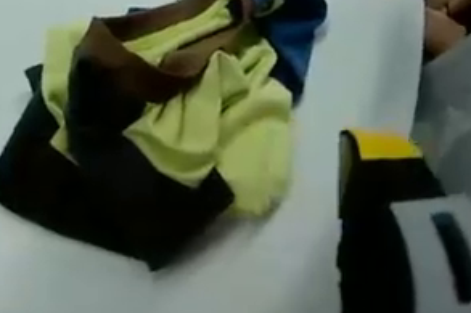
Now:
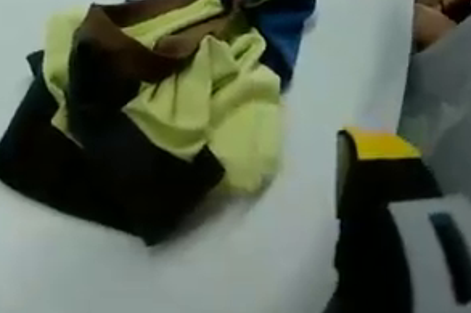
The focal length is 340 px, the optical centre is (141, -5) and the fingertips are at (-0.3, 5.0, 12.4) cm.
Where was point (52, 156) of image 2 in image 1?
[50, 177]
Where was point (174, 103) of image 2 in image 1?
[181, 124]
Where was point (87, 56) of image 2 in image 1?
[87, 74]
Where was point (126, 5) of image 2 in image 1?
[129, 17]
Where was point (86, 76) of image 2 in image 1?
[86, 95]
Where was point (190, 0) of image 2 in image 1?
[197, 11]
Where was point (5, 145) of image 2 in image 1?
[2, 165]
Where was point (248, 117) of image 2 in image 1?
[258, 136]
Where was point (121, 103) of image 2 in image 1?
[123, 125]
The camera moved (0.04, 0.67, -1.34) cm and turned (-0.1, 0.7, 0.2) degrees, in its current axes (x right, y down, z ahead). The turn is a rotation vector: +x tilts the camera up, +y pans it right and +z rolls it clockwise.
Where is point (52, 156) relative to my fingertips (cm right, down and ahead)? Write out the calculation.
In image 1: (50, 177)
Lens distortion: too large to triangulate
Depth by eye ~ 16.9 cm
Right of the camera ~ -5.0 cm
Down from the camera ~ 9.0 cm
From the fingertips = (right, down, depth) - fingertips = (-5.0, 9.0, 16.9) - (-0.3, 5.0, 12.4) = (-4.7, 4.0, 4.5) cm
Between the fingers? no
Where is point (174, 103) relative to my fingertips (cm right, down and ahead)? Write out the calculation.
In image 1: (181, 124)
Lens distortion: too large to triangulate
Depth by eye ~ 18.5 cm
Right of the camera ~ 1.8 cm
Down from the camera ~ 6.1 cm
From the fingertips = (right, down, depth) - fingertips = (1.8, 6.1, 18.5) - (-0.3, 5.0, 12.4) = (2.1, 1.1, 6.1) cm
Between the fingers? no
